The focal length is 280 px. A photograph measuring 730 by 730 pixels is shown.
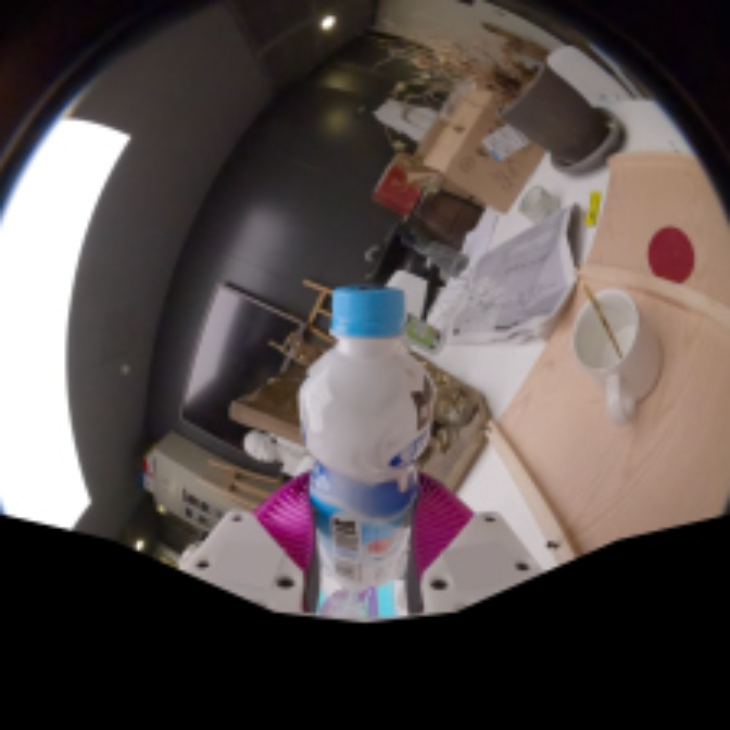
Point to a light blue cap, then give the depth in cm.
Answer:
(369,314), 9.7 cm

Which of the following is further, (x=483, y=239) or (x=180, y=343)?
(x=180, y=343)

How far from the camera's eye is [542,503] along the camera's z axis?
8.90 inches

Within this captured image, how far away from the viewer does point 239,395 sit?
98.14 inches

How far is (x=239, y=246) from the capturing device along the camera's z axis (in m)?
2.19

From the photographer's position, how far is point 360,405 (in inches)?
3.78

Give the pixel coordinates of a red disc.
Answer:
(669, 249)

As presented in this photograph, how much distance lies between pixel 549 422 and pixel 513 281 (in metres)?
0.31

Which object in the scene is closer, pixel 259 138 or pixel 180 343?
pixel 259 138

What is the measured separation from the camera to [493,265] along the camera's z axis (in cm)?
59.8

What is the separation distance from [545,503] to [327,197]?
2.51 meters

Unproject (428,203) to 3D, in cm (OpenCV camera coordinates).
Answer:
(43.1, -111.7, 173.5)

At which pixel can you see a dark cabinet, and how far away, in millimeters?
(278,246), 2219 millimeters

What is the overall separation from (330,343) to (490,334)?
2.03 meters

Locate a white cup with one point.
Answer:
(611,334)

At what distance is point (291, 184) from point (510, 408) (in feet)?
8.20

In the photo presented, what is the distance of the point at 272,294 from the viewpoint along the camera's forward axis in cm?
233.5

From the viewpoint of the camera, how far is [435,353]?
74.1 cm

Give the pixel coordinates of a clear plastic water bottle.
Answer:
(366, 418)

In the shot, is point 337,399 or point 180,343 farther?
point 180,343

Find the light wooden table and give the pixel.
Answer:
(620, 457)

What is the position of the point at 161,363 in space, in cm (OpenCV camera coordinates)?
(-218.4, 0.0, 244.4)

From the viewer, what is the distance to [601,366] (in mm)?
217
